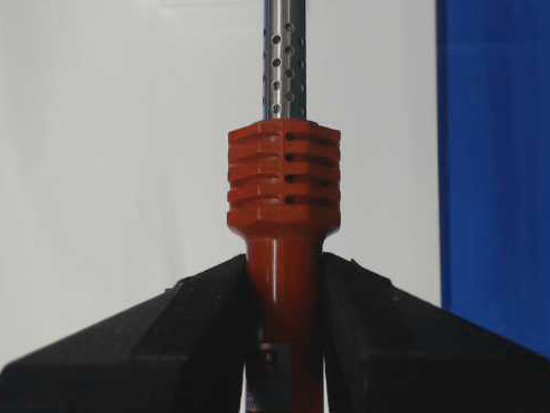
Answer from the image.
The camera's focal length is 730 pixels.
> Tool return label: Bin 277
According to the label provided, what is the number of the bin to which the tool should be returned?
The tool should be returned to bin 277.
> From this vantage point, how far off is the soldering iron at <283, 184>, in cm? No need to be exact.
Roughly 14 cm.
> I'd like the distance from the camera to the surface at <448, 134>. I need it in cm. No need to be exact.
Somewhere near 37 cm.
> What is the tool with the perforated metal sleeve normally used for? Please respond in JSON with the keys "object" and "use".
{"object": "soldering iron", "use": "melting solder to join metal or electronic parts"}
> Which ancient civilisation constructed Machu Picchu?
The Inca civilisation
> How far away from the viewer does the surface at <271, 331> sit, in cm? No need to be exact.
14 cm or so.
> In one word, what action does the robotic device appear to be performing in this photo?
Grasping
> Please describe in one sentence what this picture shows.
A black gripper holds a soldering iron with an orange-red handle and a perforated metal sleeve, in front of a white surface with a blue area on the right.
